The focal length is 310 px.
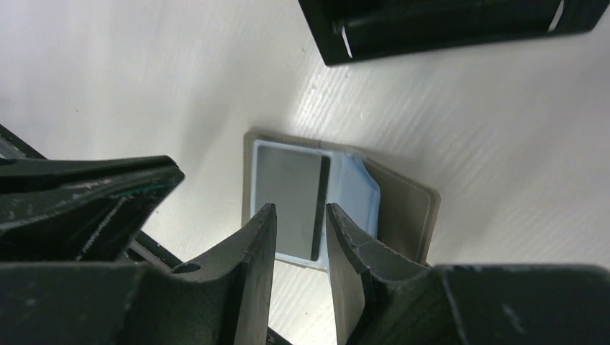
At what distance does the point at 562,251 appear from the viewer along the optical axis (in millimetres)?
184

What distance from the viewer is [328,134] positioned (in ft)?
0.70

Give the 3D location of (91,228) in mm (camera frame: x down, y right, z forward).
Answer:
(29, -113, 164)

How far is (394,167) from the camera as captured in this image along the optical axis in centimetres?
20.5

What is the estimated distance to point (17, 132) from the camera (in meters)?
0.33

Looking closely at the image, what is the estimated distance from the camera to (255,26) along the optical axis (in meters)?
0.21

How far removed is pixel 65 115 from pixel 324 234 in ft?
0.91

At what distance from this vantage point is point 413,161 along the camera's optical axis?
0.655 ft

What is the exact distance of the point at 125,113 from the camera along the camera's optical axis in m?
0.27

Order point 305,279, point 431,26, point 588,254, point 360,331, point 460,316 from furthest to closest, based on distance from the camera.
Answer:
point 305,279, point 588,254, point 431,26, point 360,331, point 460,316

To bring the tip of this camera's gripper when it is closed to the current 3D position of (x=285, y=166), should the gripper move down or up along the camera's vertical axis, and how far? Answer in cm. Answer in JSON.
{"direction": "up", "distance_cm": 2.2}

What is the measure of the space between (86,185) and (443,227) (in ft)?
0.69

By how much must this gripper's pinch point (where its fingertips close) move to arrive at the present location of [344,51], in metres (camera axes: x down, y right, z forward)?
(-0.082, 0.023, 0.016)

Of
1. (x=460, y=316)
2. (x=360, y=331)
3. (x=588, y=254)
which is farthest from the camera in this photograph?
(x=588, y=254)

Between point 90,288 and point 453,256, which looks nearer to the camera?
point 90,288

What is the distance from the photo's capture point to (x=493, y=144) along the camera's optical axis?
0.18m

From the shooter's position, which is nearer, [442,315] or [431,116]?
[442,315]

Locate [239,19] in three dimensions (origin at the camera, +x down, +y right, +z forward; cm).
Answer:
(-10.6, -4.4, 21.4)

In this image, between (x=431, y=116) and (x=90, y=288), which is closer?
(x=90, y=288)

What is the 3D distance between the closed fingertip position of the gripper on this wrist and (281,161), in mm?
81

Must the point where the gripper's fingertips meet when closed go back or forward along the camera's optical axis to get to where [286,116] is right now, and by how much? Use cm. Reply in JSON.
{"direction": "forward", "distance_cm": 7.2}

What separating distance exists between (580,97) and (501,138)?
1.58 inches

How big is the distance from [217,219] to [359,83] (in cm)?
16.4

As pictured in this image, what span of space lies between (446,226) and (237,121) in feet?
0.54

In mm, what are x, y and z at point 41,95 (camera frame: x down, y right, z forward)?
(-78, -259, 305)

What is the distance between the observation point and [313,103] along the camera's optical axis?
212 millimetres

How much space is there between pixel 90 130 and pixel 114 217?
0.558 feet
